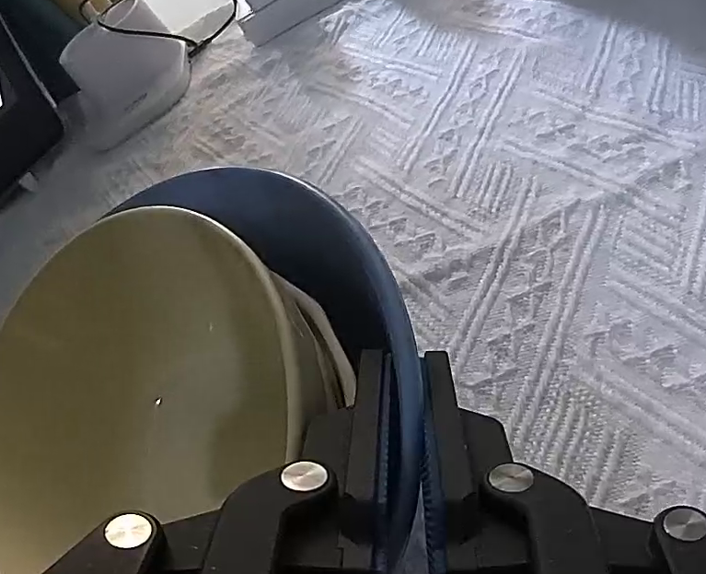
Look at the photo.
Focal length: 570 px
The camera is separated from the blue plate located at (294,205) by 15.0 cm.
The offset in depth of the point at (693,76) relative to the point at (84,552) is 12.8 cm.
Relative to the cream bowl located at (146,380), the point at (503,83) is further back by 7.5 cm.
